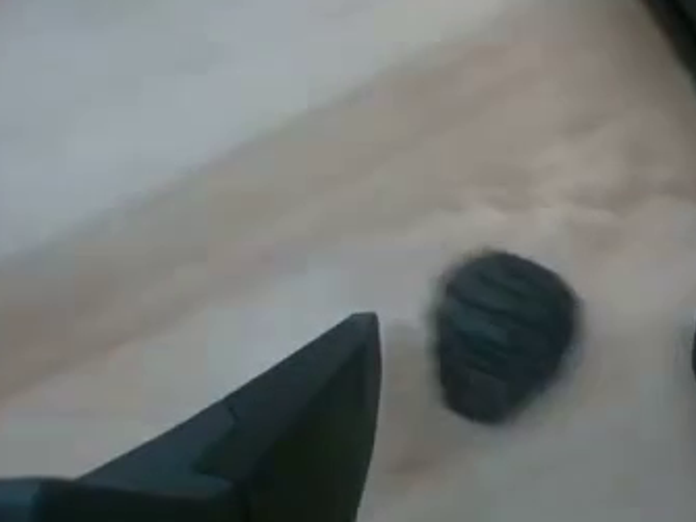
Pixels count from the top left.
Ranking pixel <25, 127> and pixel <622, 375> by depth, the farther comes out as pixel <25, 127>.
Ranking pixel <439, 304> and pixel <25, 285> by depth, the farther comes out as pixel <25, 285>.
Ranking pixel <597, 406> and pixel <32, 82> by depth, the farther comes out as pixel <32, 82>.
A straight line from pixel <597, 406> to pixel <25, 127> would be 12.1 cm long.
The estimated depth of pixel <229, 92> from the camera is 13.6 cm.
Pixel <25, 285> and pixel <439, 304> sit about 7.8 cm from each other.
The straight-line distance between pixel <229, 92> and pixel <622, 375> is 9.0 cm.
